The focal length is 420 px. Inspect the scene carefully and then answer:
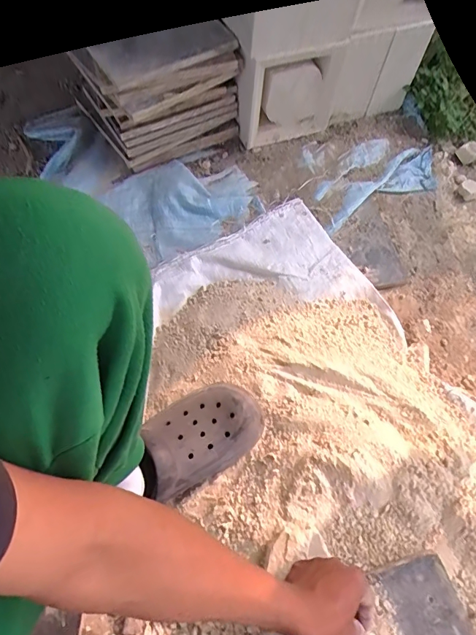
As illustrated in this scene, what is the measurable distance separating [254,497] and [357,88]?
858 millimetres

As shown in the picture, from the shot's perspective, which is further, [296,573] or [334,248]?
[334,248]

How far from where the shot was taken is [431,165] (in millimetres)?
958

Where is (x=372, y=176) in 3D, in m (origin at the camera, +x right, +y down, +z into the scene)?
(0.298, -0.312, 0.939)

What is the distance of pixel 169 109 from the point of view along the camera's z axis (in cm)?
81.8

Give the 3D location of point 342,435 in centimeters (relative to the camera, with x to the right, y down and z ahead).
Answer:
(14.6, 16.5, 59.5)

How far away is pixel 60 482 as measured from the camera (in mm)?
269

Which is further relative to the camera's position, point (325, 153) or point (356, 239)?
point (325, 153)

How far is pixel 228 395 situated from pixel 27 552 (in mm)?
355

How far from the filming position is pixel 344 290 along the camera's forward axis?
0.788 m

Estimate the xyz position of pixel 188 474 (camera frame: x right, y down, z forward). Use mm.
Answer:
(-62, 198, 536)

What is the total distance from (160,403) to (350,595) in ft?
1.186

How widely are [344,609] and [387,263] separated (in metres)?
0.598

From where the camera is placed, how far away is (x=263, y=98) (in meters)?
0.885

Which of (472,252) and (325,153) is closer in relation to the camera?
(472,252)

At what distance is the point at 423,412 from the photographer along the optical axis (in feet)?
2.066

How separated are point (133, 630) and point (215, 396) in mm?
311

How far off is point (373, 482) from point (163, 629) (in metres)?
0.330

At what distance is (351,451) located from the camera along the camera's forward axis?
1.883 ft

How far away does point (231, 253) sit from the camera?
2.633ft

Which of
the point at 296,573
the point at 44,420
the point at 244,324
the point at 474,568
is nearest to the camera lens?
the point at 44,420

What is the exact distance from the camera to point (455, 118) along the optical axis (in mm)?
979

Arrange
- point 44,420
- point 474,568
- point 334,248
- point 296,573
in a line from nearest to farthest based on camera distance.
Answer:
point 44,420, point 296,573, point 474,568, point 334,248
